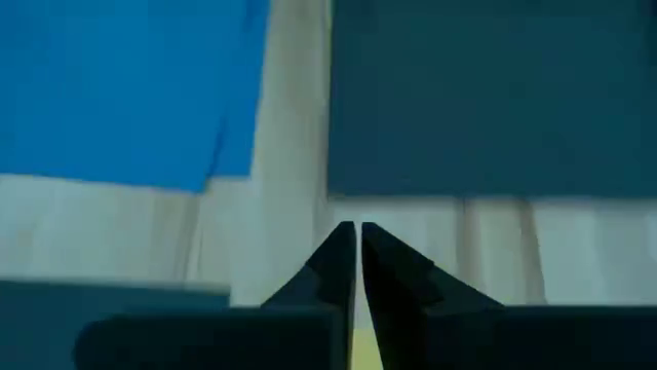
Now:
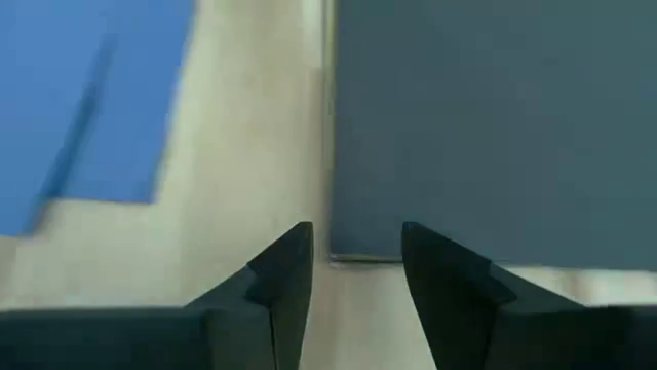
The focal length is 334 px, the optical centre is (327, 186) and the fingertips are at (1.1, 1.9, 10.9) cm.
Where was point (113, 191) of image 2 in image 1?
[233, 171]
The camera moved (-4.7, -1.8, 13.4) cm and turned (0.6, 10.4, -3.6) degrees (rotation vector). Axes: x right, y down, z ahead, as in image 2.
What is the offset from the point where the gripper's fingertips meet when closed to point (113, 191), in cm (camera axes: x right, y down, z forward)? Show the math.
Same point in image 1: (233, 171)
Lens distortion: small
With the camera's turn undone = (233, 171) rotated by (-0.6, -10.4, 3.6) degrees = (164, 165)
Shift in x = 164 − 113 = 51 px
Pixels from centre = 164 − 327 = -163 px
Depth = (focal length × move right − pixels from centre × move ahead) ÷ shift = (334 × (-4.7) − (-163) × 13.4) ÷ 51 = (-1569.8 − (-2184.2)) ÷ 51 = 614.4 ÷ 51 = 12.0 cm
Right of the camera = (x − centre x) × depth ÷ focal length = (113 − 327) × 12.0 ÷ 334 = -7.7 cm
Down from the camera = (y − centre y) × depth ÷ focal length = (191 − 186) × 12.0 ÷ 334 = 0.2 cm
Offset = (right, down, depth) − fingertips = (-7.7, 0.2, 12.0) − (1.1, 1.9, 10.9) = (-8.8, -1.7, 1.1) cm
Would the fingertips close on that exact spot? no
